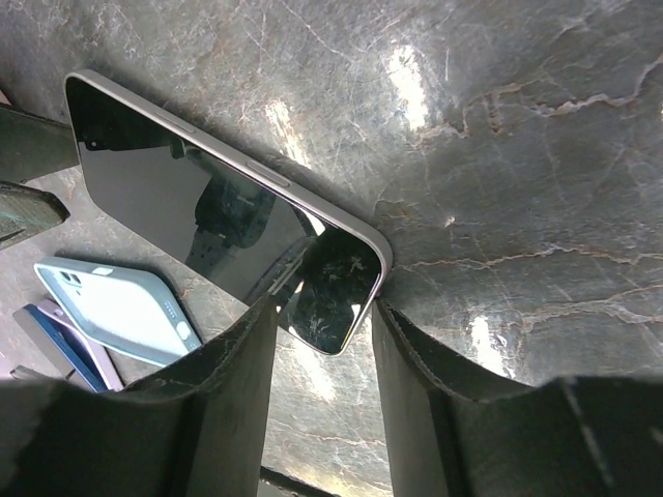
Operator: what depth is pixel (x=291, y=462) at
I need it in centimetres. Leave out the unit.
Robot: 27.8
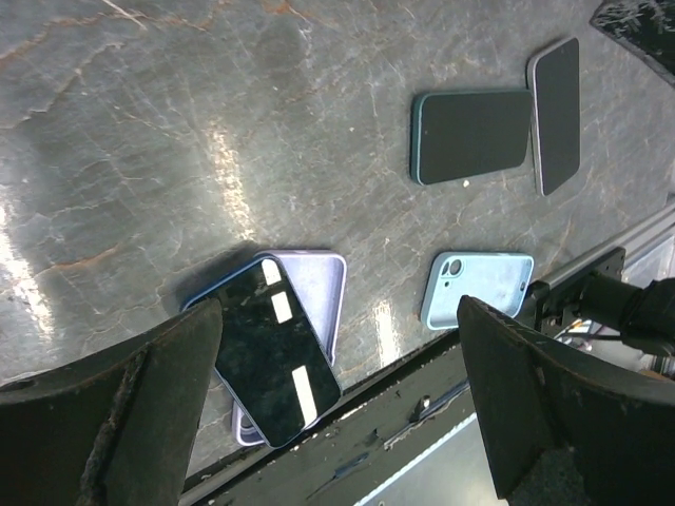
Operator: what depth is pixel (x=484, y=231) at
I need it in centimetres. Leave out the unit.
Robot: 41.1
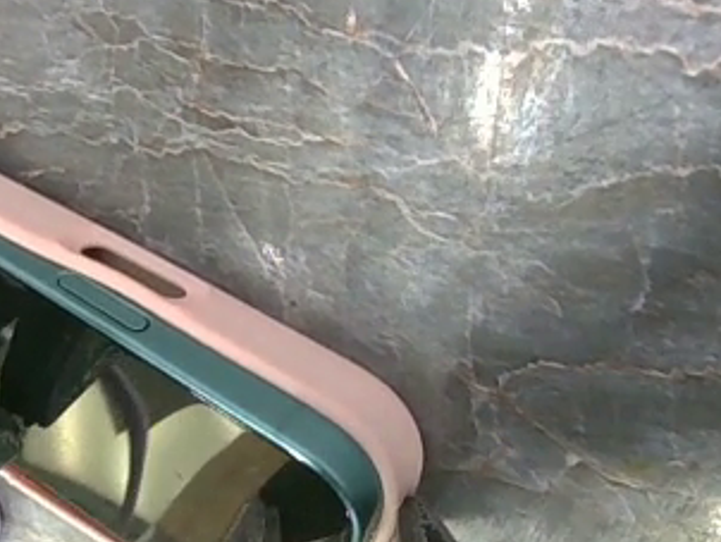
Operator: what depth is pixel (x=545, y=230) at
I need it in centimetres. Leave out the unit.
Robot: 11.2
